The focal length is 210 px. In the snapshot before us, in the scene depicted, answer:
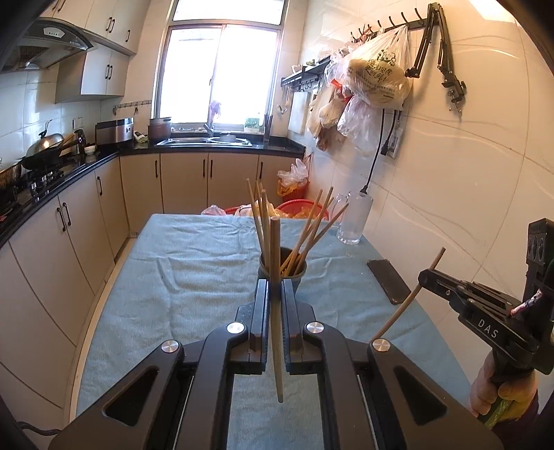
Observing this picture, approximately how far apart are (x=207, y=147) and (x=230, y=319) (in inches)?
51.98

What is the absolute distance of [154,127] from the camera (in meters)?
1.453

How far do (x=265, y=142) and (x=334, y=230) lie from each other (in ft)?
4.297

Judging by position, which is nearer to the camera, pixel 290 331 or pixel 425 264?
pixel 290 331

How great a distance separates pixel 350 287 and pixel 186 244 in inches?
16.41

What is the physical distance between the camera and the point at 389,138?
2.163 feet

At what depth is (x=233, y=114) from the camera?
1.818 meters

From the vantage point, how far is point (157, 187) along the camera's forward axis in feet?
4.656

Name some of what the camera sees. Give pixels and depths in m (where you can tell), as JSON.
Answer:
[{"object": "dark cup", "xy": [297, 278]}, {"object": "black phone", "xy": [388, 280], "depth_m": 0.486}, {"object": "glass mug", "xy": [353, 220]}]

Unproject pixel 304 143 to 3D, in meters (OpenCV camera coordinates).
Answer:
(0.222, -0.656, 1.511)

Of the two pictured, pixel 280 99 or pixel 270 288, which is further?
pixel 280 99

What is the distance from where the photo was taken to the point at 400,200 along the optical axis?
0.648 m

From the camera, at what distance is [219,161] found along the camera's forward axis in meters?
1.434

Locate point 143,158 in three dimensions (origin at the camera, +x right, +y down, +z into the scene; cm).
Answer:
(-96.6, -52.7, 127.6)

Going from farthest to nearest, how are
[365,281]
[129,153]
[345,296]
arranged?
[129,153], [365,281], [345,296]

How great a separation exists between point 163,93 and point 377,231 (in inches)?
84.46

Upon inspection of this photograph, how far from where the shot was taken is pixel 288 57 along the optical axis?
152.8 cm

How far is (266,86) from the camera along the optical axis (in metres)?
1.728
